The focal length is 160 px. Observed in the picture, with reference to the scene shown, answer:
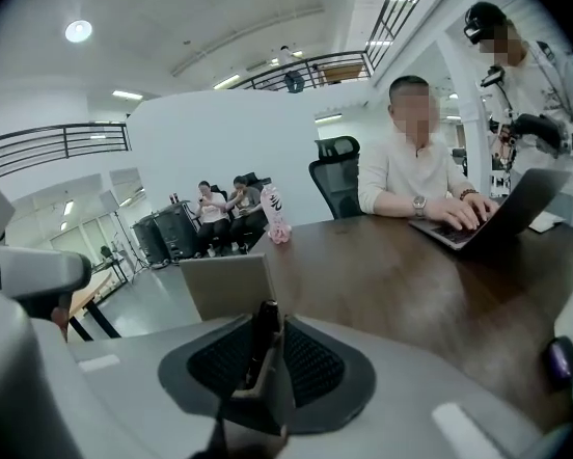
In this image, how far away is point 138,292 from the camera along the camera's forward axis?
5.892 feet

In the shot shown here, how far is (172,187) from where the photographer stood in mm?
2508

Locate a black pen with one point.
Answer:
(260,333)

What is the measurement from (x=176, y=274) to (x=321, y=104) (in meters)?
4.66

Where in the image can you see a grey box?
(222, 285)

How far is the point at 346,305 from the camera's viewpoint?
22.6cm

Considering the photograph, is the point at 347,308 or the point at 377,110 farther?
the point at 377,110

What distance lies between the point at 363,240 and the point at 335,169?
71.1 cm

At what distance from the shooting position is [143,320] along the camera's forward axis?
120.1 cm

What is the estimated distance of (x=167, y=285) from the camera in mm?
1861

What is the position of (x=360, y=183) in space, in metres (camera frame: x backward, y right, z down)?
(-0.602, 0.302, -0.189)

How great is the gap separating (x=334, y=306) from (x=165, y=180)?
346.0 cm

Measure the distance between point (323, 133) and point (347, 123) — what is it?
0.72 m

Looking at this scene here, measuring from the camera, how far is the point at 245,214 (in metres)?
1.99

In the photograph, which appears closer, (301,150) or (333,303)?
(333,303)

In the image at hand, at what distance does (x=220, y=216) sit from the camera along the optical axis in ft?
7.46

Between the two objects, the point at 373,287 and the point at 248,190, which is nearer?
the point at 373,287

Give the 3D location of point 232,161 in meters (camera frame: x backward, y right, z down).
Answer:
(-2.288, -0.844, -1.082)

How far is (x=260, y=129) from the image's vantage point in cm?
209.8
